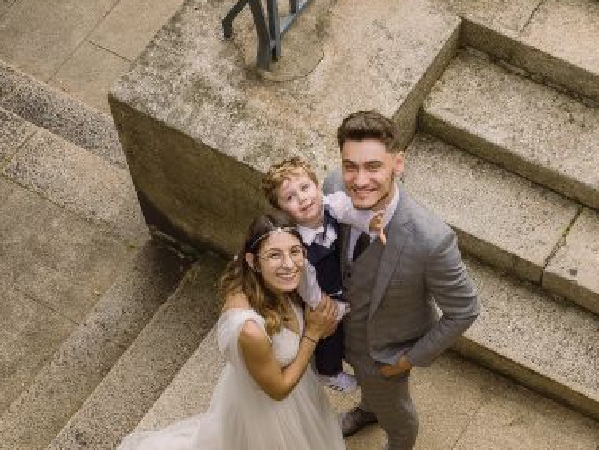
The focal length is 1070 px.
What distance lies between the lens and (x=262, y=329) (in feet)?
11.8

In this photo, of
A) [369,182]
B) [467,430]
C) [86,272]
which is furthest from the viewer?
[86,272]

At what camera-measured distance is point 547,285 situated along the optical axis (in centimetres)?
500

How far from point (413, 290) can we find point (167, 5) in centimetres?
395

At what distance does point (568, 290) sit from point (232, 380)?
179 cm

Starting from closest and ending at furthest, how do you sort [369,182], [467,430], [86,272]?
[369,182] → [467,430] → [86,272]

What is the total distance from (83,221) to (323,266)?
2756 mm

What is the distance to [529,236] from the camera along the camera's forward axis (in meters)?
4.99

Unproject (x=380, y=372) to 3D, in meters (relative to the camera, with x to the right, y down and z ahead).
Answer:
(0.31, 0.57, 4.10)

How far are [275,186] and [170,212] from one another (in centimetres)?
207

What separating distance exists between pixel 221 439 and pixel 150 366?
124 centimetres

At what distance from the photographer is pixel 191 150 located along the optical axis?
4953 mm

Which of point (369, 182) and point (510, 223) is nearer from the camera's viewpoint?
point (369, 182)

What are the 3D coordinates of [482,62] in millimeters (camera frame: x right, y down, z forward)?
(912, -808, 5351)

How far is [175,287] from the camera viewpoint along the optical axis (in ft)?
19.2

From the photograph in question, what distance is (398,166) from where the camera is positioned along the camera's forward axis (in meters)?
3.56

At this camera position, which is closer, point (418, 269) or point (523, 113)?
point (418, 269)

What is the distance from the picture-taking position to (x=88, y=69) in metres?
6.99

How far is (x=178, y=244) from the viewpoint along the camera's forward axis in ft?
19.3

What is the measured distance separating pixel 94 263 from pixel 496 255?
2350 millimetres

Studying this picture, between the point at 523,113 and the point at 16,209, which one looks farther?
the point at 16,209

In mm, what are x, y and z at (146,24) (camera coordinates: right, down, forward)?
(-981, -1290, 7082)

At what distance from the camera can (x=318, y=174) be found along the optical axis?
15.4 feet
